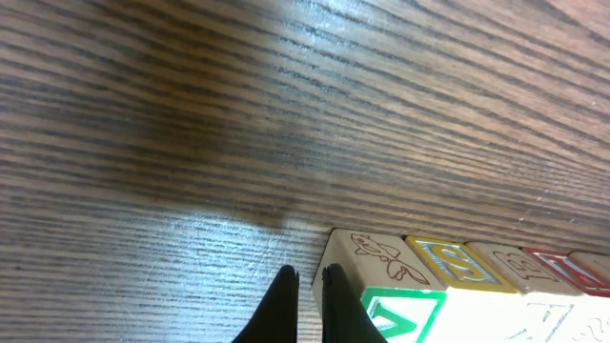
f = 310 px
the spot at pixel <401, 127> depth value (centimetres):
10.3
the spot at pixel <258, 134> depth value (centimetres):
9.4
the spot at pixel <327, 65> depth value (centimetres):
9.1
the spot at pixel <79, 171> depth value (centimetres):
8.8
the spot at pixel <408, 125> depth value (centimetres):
10.3
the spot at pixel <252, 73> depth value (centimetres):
8.7
